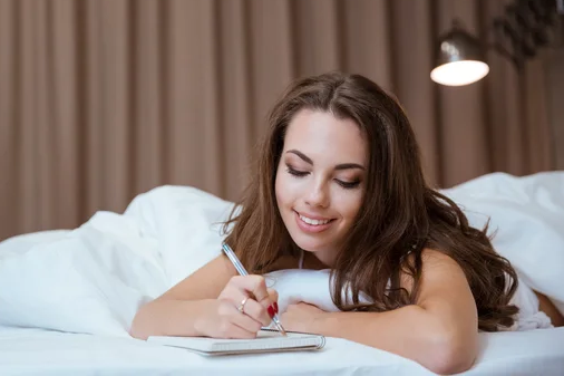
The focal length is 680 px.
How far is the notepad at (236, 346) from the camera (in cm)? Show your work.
Edge pixels: (152, 343), (319, 334)
Actual size ~ 22.0 cm
Apparent size = sqrt((319 - 152)**2 + (343 - 334)**2) = 167 px
Depth = focal length * actual size / apparent size = 680 * 22.0 / 167 = 89.6 cm
